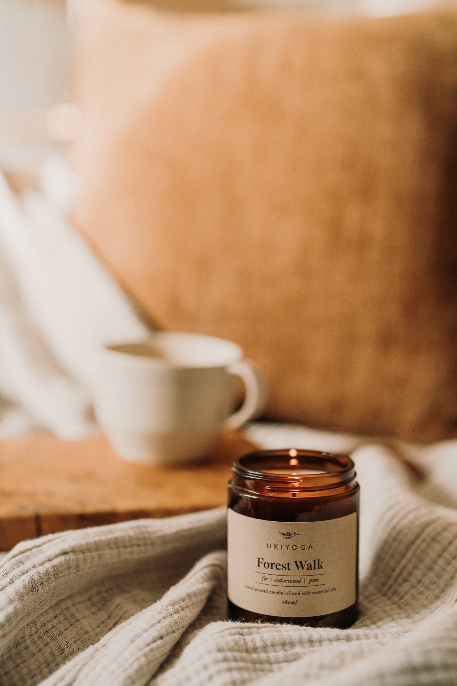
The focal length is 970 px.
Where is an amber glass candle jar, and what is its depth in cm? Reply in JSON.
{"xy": [293, 538], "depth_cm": 48.0}
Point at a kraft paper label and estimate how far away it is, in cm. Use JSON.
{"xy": [292, 564], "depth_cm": 48.0}
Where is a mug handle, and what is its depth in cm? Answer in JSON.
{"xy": [251, 393], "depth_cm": 74.5}
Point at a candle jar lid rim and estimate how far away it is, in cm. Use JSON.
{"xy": [297, 478], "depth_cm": 48.4}
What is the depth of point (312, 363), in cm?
79.7
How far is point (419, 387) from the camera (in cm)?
77.7
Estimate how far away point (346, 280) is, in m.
0.777
